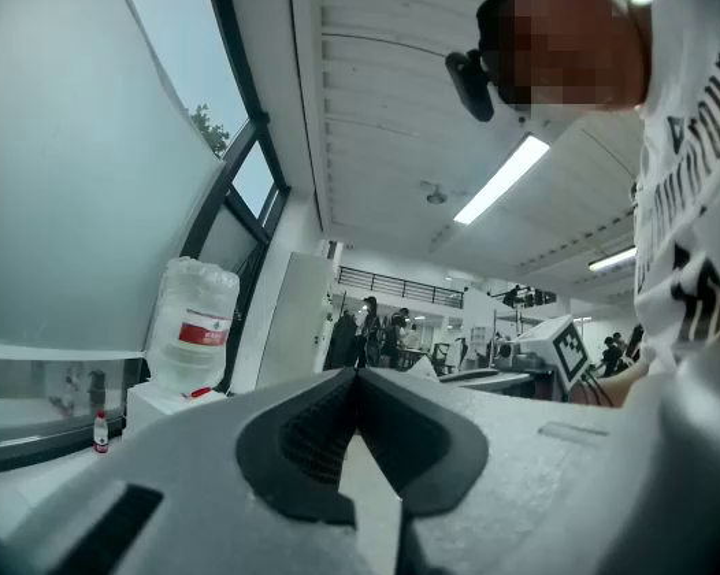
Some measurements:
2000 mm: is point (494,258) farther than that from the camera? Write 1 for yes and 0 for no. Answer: 1
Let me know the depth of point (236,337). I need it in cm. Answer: 179.2 cm
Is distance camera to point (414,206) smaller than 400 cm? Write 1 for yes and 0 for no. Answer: 1
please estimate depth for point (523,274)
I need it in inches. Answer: 136.0 in
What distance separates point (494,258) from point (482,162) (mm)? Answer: 2366 mm
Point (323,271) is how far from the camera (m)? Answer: 2.009 m
